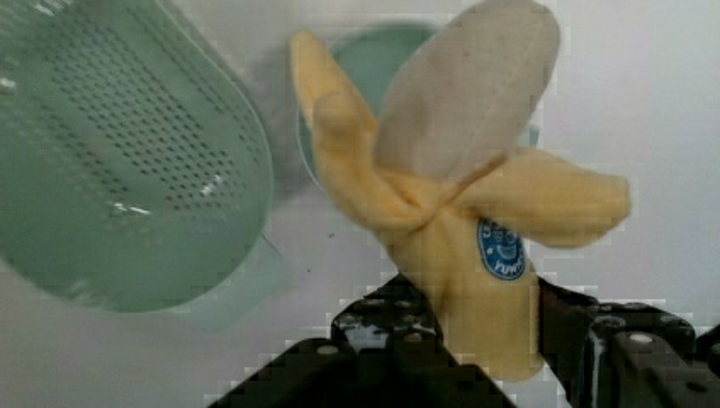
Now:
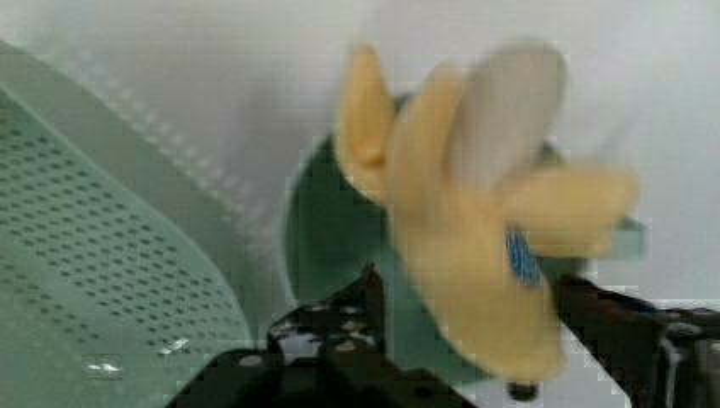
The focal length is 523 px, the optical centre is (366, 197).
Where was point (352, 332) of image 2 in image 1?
on the gripper
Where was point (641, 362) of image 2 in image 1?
on the gripper
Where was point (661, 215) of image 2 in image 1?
hidden
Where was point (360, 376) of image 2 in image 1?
on the gripper
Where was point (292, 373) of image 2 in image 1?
on the gripper
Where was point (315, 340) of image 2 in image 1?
on the gripper
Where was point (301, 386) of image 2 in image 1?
on the gripper
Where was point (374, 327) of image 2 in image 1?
on the gripper
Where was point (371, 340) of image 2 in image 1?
on the gripper
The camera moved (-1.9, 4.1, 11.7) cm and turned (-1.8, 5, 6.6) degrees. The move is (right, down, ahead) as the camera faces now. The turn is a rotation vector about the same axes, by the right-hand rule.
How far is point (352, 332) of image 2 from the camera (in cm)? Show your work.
Match in image 1: it moves with the camera, so can't triangulate
Depth ≈ 11.5 cm
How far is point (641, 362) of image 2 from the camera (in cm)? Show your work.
Match in image 1: it moves with the camera, so can't triangulate
Depth ≈ 12.3 cm
